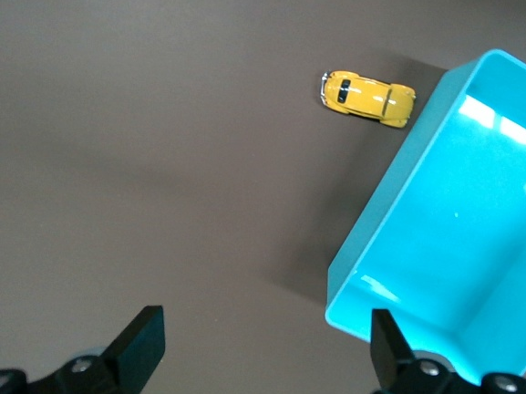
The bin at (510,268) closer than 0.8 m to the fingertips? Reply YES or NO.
YES

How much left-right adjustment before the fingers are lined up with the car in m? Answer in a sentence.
The left/right displacement of the car relative to the tool tip is 0.094 m right.

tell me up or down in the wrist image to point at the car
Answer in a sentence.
In the wrist camera frame, the gripper points at the car by going up.

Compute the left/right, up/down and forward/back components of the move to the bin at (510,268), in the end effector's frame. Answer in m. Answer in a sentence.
In the end effector's own frame, reaching the bin at (510,268) takes a move of 0.308 m right, 0.086 m down and 0.300 m forward.

